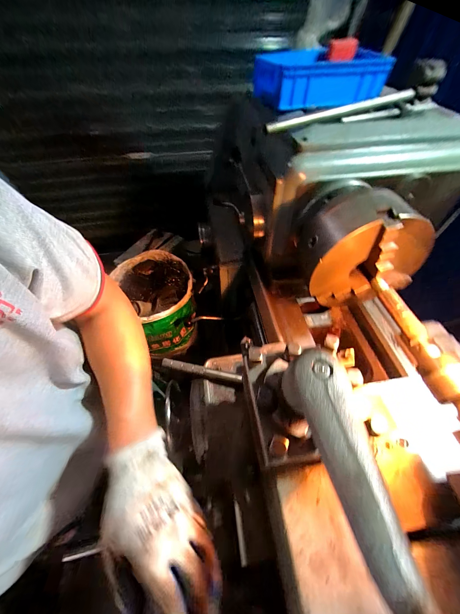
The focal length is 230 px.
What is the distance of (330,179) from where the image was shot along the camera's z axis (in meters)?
0.51

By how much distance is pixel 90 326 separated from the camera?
32.8cm

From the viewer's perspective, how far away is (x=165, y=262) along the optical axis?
1.14 meters

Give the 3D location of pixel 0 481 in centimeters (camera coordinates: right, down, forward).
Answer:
(-20.7, 15.7, 21.1)

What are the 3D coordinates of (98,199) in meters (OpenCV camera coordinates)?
(-0.986, -0.804, 1.754)

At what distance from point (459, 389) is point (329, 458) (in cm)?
25.9

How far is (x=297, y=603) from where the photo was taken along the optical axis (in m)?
0.26

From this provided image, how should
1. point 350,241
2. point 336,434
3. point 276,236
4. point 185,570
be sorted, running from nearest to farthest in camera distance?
point 336,434 < point 185,570 < point 350,241 < point 276,236

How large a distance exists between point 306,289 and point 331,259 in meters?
0.32

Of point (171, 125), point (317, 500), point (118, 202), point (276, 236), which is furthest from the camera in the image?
point (118, 202)

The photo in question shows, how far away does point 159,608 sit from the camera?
0.21m

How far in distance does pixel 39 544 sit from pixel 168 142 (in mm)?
1810

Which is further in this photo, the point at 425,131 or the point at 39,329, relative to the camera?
the point at 425,131

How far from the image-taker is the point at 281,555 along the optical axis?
283 millimetres

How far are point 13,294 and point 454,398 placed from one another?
513 mm

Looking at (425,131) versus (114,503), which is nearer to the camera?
(114,503)

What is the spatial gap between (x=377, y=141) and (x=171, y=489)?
71.7 cm

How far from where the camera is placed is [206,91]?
1.48 metres

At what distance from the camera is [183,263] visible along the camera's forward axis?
3.637 ft

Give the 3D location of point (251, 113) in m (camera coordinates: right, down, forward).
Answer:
(0.066, -0.578, 0.703)

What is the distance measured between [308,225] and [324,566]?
580mm

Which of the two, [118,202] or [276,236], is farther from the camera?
[118,202]

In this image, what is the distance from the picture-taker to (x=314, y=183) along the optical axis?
0.51 metres
